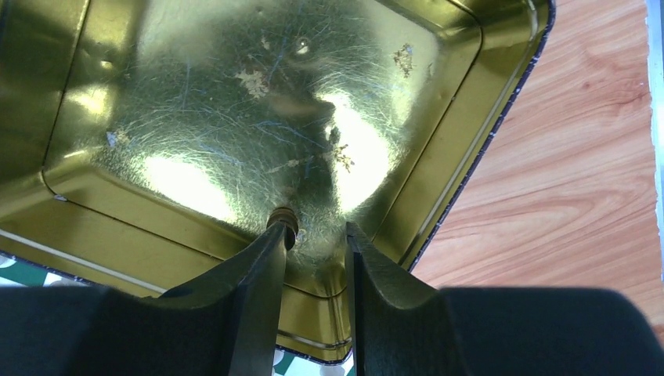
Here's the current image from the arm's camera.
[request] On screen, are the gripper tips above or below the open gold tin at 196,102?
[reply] Below.
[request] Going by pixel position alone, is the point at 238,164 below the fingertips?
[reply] No.
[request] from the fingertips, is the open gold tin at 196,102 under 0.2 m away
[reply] Yes.
